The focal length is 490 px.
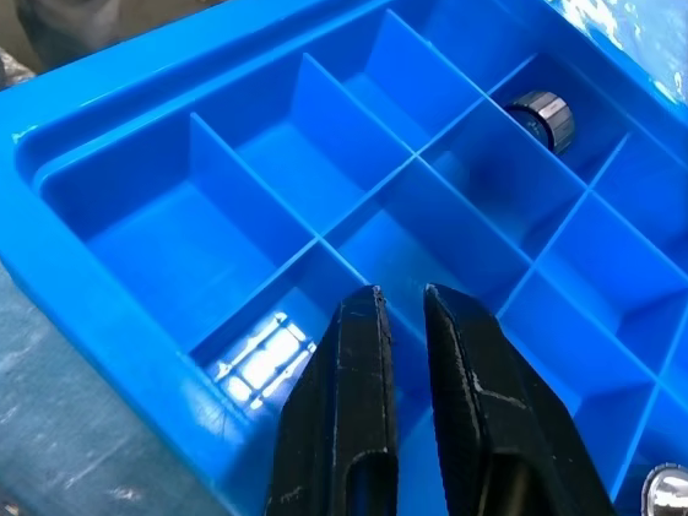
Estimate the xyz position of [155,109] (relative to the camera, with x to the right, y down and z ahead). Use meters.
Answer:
(-0.050, -0.040, 0.128)

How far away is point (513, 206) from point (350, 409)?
6.29 inches

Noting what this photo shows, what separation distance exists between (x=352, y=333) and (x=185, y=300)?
0.089m

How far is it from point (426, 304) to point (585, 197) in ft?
0.393

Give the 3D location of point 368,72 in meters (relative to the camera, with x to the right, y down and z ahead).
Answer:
(0.011, -0.080, 0.209)

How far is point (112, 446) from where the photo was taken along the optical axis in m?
0.127

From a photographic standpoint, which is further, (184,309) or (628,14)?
(628,14)

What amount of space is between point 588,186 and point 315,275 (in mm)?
114

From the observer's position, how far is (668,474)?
0.153 meters

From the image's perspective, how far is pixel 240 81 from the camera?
147mm

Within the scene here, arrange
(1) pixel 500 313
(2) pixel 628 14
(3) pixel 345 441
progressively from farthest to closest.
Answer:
(2) pixel 628 14 > (1) pixel 500 313 > (3) pixel 345 441

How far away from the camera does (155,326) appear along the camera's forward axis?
3.82 inches

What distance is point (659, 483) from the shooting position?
0.151m

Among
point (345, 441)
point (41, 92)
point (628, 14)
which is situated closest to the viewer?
point (345, 441)

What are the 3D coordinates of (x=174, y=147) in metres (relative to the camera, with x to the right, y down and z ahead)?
(-0.050, -0.033, 0.143)

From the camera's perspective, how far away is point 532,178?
19.1 centimetres

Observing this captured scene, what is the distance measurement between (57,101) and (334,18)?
10.0 centimetres

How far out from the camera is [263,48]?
5.92 inches

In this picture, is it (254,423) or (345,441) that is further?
(254,423)

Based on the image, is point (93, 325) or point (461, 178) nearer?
point (93, 325)

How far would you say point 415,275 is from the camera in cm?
17.1

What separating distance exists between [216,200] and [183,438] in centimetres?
9.0

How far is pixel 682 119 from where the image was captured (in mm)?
187
